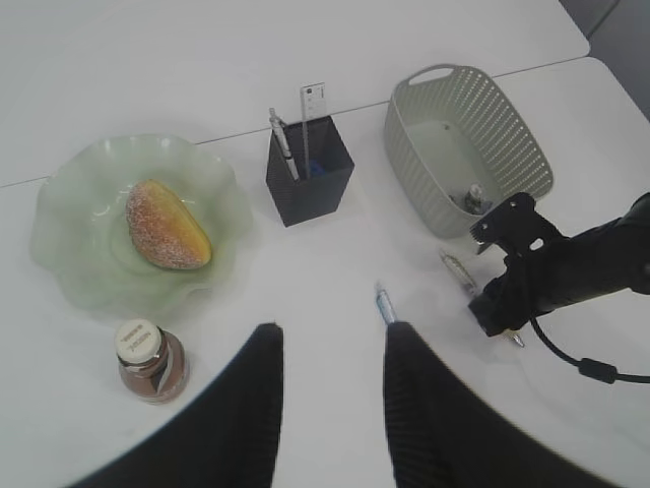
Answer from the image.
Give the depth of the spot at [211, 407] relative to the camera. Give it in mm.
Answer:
82 millimeters
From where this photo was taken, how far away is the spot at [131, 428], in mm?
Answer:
501 millimeters
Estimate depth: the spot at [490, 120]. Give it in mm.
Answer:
699 millimeters
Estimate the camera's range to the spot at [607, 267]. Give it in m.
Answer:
0.389 meters
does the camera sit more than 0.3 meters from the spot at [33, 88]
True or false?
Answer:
True
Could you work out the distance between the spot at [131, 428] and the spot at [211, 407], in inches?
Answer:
19.1 inches
